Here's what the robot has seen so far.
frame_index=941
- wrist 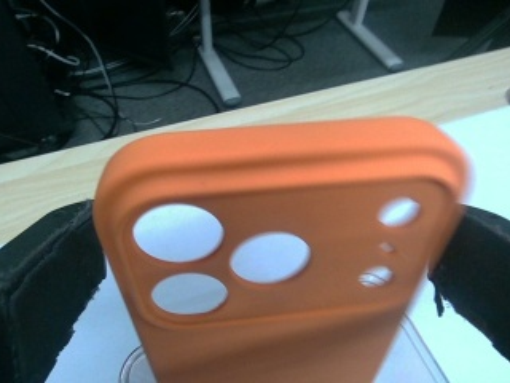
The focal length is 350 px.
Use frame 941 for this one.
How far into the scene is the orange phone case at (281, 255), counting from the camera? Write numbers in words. twenty-two centimetres
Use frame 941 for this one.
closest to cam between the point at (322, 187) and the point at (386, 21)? the point at (322, 187)
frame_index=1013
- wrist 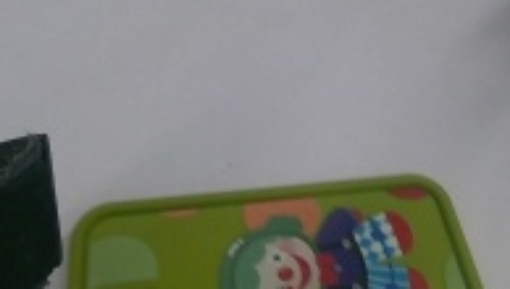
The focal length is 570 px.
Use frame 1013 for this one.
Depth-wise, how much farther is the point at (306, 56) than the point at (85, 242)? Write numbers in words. eight centimetres
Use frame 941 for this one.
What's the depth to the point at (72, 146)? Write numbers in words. one hundred fifteen centimetres
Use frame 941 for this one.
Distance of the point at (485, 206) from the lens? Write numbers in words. twenty-five centimetres
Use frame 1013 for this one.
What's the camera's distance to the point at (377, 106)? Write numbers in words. twenty-eight centimetres
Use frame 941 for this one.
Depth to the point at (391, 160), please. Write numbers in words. seven centimetres
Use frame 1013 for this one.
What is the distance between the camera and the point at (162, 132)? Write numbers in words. twenty-six centimetres
